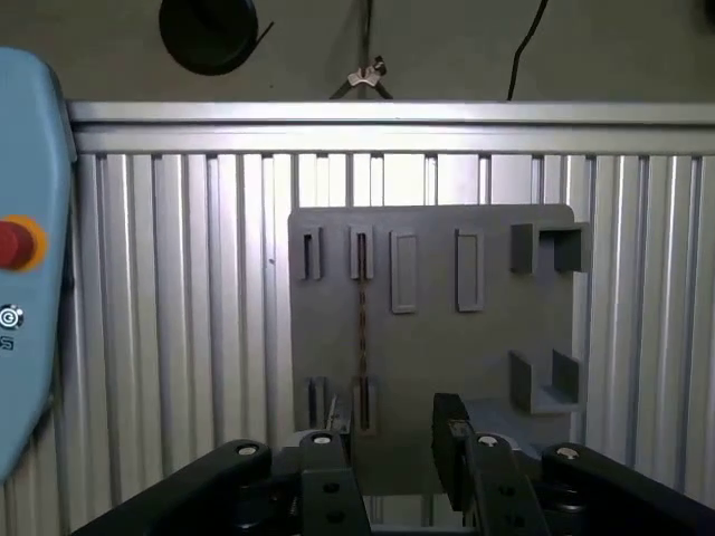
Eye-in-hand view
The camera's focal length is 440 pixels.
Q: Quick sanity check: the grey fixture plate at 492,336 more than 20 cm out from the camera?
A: yes
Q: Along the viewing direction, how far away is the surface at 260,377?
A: about 32.7 cm
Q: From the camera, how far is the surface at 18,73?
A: about 27.5 cm
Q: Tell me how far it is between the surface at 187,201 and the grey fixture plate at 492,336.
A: about 24.2 cm
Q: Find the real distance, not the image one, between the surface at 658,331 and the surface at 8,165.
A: about 46.9 cm
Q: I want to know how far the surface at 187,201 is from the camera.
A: about 31.8 cm
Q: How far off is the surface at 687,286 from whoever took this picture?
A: about 33.2 cm
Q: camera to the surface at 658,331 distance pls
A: about 33.2 cm
